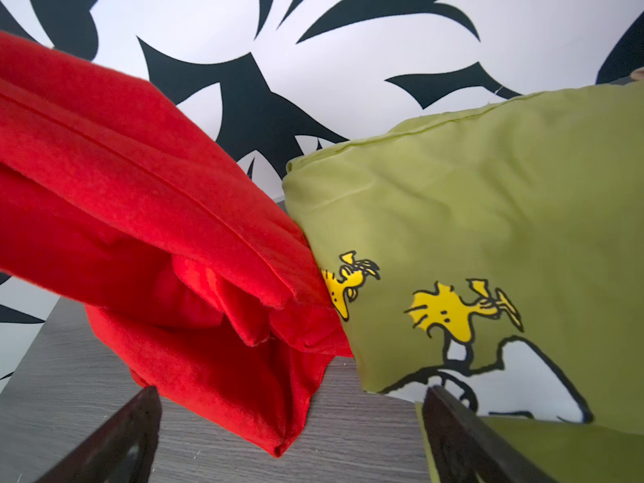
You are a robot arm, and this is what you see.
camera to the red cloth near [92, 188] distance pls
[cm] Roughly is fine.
10 cm

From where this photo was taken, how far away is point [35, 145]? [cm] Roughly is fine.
9 cm

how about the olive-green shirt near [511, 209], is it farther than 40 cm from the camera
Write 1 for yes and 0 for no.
0

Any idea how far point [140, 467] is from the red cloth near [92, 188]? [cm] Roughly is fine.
10 cm

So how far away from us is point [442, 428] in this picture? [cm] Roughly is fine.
9 cm

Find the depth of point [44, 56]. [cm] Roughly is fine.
10 cm

